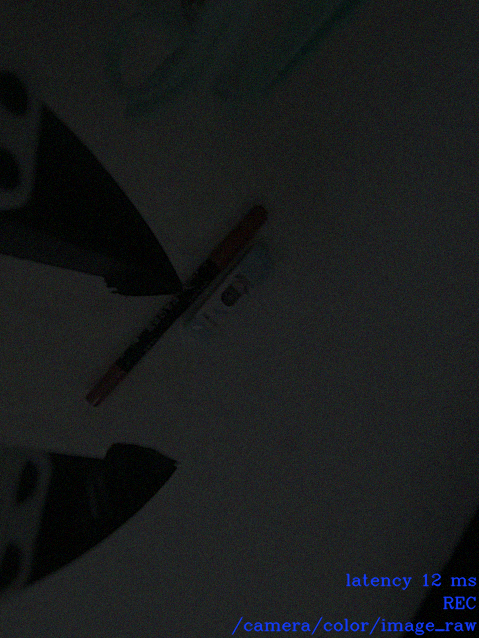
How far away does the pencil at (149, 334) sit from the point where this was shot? 0.256 meters
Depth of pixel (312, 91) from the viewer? 0.264 meters
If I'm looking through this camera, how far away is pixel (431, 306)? 0.301 meters
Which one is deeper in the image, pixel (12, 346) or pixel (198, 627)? pixel (198, 627)
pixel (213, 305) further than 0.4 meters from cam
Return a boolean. false
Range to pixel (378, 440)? 0.304 meters
